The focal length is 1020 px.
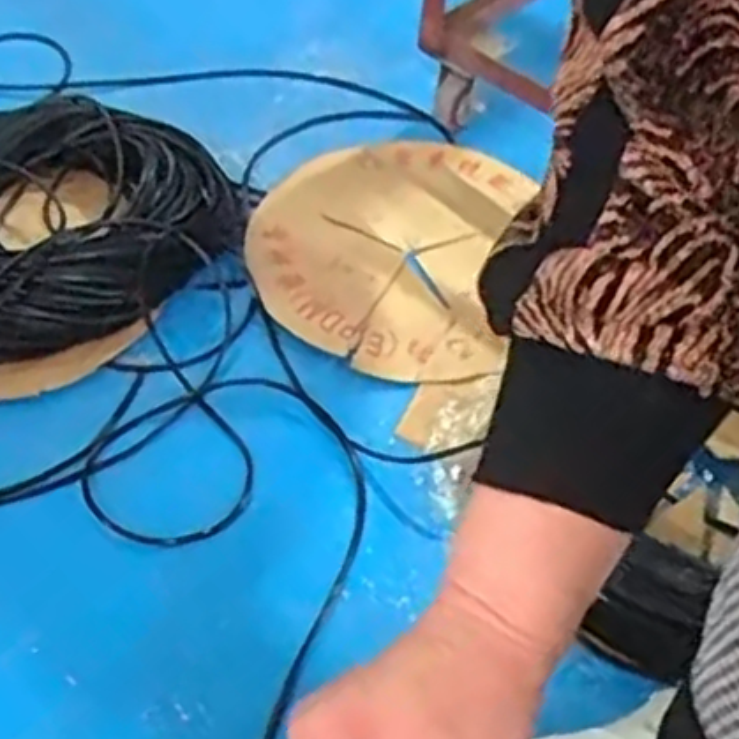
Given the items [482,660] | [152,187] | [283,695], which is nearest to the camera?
[482,660]

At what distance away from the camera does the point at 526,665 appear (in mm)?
334

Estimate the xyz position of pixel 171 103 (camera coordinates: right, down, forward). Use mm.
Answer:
(-328, -437, 1653)

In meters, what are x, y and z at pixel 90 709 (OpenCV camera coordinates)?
(-0.298, 0.365, 1.042)

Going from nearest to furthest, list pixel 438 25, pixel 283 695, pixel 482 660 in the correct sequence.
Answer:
1. pixel 482 660
2. pixel 283 695
3. pixel 438 25

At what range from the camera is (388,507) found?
47.55 inches

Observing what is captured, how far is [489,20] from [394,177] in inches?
10.57

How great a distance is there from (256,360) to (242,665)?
42.3cm

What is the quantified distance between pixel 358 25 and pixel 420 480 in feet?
3.81

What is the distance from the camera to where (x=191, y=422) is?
1267mm

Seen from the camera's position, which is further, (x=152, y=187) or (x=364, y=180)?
(x=364, y=180)

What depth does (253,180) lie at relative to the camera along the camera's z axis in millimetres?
1543

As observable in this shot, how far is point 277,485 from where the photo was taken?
1221mm

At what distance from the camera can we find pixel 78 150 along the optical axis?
4.903 feet

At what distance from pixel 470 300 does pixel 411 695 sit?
3.690ft

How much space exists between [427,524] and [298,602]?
18.2 cm

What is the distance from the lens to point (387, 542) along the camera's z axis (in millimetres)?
1184

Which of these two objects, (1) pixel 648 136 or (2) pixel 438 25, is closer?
(1) pixel 648 136

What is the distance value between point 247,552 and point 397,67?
103.4 cm

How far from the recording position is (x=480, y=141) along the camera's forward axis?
1610 millimetres

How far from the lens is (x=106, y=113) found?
146.7 centimetres

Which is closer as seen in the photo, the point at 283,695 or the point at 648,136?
the point at 648,136

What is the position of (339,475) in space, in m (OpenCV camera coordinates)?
(-0.040, 0.127, 1.224)
